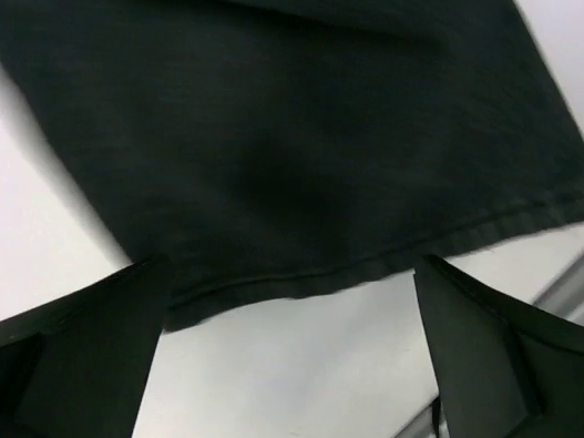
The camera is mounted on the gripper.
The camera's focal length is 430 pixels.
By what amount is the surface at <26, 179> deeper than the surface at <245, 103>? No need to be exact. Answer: It's 3 centimeters farther away.
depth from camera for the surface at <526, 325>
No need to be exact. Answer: Its depth is about 8 centimeters.
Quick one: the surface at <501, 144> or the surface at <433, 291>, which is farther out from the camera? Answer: The farther one is the surface at <501, 144>.
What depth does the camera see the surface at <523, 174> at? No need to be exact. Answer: Its depth is about 19 centimeters.
